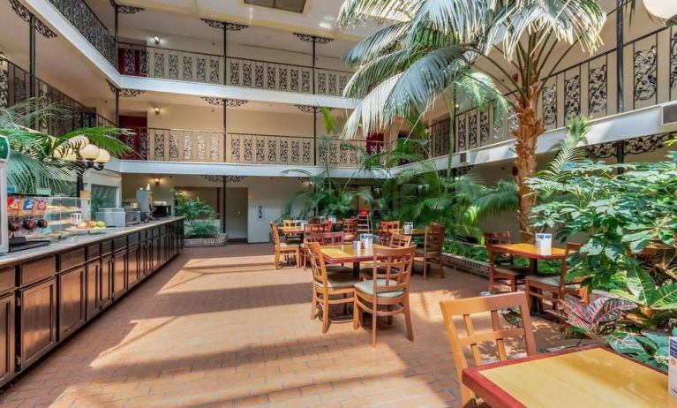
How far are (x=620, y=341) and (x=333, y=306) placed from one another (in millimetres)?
3454

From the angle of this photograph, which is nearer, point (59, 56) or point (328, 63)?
point (59, 56)

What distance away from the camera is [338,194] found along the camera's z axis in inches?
439

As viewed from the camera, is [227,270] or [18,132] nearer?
[18,132]

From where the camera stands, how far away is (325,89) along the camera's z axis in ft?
41.5

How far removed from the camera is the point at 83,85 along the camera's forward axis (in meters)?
9.77

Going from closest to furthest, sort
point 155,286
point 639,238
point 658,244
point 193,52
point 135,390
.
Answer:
point 639,238 < point 658,244 < point 135,390 < point 155,286 < point 193,52

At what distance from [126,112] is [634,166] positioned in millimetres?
15393

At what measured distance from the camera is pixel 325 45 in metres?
12.6

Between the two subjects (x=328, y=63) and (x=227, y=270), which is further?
(x=328, y=63)

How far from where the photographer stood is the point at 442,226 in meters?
6.21

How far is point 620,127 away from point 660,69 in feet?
11.0

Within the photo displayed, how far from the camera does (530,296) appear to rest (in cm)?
425

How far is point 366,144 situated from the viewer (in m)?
13.3

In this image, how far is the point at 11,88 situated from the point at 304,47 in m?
9.08

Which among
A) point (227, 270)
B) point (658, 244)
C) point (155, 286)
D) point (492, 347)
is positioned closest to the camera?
point (658, 244)

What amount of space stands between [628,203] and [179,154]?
40.3 feet

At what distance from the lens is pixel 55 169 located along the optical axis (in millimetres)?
4117

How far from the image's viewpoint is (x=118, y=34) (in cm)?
1118

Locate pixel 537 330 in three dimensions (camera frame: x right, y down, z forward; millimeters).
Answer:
(2313, 1468, 3789)

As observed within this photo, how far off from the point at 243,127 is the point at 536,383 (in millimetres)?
13621

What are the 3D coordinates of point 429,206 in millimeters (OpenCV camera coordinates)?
(2146, 52, 7715)

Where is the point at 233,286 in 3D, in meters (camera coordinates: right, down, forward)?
(-1.93, 1.52, 6.00)
